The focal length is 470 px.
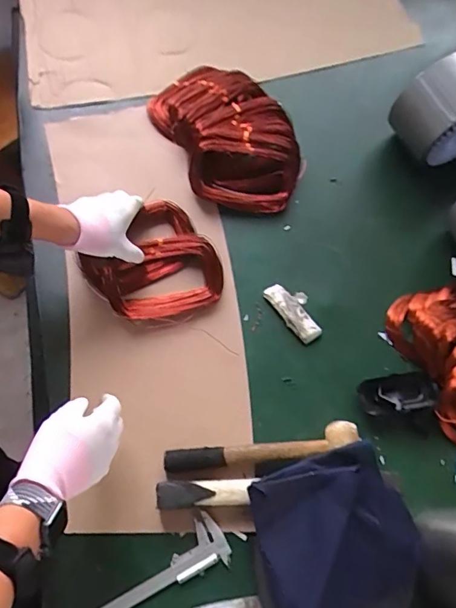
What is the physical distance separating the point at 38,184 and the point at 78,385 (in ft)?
1.10

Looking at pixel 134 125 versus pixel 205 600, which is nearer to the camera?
pixel 205 600

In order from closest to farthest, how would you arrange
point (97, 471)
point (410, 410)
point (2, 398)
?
point (97, 471) < point (410, 410) < point (2, 398)

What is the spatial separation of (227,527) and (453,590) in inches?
10.76

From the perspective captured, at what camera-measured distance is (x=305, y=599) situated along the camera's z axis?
21.72 inches

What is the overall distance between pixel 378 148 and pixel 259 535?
2.465 ft

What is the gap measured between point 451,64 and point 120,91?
573 millimetres

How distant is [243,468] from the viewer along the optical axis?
2.052ft

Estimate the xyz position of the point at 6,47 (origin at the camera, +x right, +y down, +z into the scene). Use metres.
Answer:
(-0.550, -0.638, 1.168)

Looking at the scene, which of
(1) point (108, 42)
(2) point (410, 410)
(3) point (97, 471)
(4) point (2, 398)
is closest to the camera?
(3) point (97, 471)

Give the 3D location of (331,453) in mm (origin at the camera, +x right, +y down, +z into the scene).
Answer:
(137, 197, 620)

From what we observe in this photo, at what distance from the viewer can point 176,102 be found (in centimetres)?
83.4

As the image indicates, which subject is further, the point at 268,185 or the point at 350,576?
the point at 268,185

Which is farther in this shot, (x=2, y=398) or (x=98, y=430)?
(x=2, y=398)

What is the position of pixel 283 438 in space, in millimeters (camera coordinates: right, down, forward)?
(79, 189, 660)

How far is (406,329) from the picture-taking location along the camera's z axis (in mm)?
766

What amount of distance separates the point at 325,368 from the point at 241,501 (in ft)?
0.74

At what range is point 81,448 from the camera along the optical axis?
0.48 m

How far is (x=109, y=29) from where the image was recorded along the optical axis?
0.95 metres

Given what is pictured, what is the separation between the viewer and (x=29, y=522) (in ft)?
1.36

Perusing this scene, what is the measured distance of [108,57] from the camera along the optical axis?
932 millimetres

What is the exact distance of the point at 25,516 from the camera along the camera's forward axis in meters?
0.42

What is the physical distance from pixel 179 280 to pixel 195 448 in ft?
0.83
